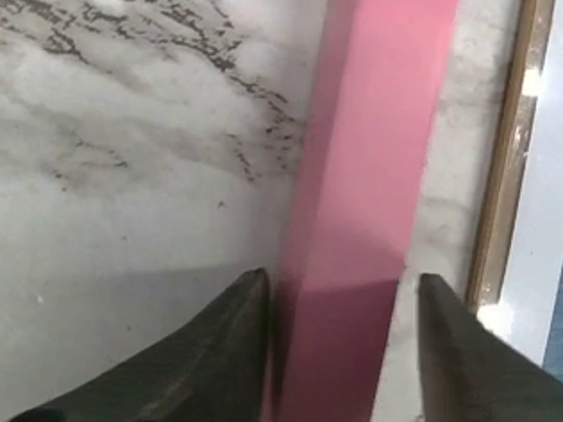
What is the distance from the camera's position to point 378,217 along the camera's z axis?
0.135 metres

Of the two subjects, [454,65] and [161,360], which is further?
[454,65]

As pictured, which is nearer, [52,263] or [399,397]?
[52,263]

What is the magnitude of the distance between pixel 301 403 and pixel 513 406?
6.8cm

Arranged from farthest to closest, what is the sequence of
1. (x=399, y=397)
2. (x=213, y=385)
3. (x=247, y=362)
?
1. (x=399, y=397)
2. (x=247, y=362)
3. (x=213, y=385)

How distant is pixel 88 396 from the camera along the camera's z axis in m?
0.087

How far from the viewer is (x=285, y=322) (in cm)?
14.1

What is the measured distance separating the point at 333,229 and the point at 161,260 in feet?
0.125

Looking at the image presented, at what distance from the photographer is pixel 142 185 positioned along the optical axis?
0.478 feet

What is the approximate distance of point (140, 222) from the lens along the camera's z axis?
147mm

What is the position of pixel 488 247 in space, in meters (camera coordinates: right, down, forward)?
(0.050, 0.009, 0.164)

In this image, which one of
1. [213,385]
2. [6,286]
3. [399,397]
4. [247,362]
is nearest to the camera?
[213,385]

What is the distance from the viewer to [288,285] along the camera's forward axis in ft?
0.469

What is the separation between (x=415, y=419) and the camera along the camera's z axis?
0.558 ft

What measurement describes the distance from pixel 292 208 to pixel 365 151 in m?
0.026

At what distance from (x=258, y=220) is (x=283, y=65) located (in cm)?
3.3

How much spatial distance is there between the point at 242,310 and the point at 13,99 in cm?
5.9

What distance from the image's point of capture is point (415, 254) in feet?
0.532

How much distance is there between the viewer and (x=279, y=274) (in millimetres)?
154

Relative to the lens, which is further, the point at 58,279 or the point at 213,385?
the point at 58,279

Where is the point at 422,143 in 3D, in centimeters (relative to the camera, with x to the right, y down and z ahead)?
(2.8, -1.3, 13.4)

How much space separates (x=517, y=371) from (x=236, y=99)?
0.083 m

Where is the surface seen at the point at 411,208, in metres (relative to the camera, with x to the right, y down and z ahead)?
(0.026, -0.001, 0.136)
